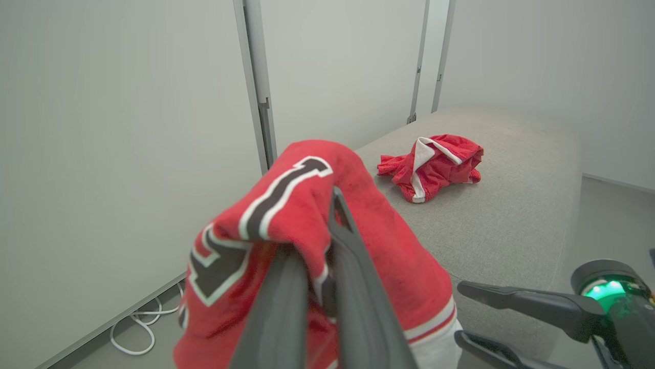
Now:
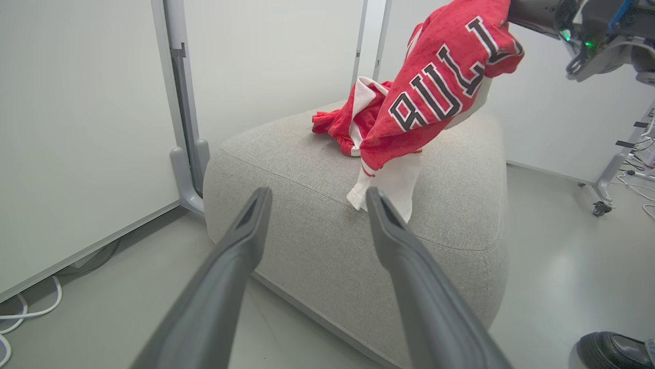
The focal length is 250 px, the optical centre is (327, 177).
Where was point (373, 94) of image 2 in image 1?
[433, 152]
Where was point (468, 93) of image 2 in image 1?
moved
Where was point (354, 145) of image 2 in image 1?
[415, 194]
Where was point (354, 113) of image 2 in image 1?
[415, 167]
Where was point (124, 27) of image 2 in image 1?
[227, 95]
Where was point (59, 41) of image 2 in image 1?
[185, 114]
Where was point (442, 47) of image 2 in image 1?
moved
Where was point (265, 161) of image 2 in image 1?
hidden
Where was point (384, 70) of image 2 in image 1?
[446, 83]
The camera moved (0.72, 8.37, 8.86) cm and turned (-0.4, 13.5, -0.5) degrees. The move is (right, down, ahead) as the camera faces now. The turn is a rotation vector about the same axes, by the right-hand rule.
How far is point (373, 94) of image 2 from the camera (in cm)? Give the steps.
Same point in image 1: (433, 152)
Lens distortion: small
With the camera's turn undone = (433, 152) rotated by (0.4, -13.5, 0.5) degrees = (369, 153)
Parallax in y = 153 - 94 = 59 px
Pixels from centre = 153 - 177 = -24 px
Depth = (focal length * move down - pixels from centre * move ahead) / parallax = (250 * 8.37 - (-24) * 8.86) / 59 = (2092.5 - (-212.64)) / 59 = 2305.14 / 59 = 39.1 cm
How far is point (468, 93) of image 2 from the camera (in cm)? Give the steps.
Same point in image 1: it moved, so can't triangulate
Depth by eye ~ 21.3 cm
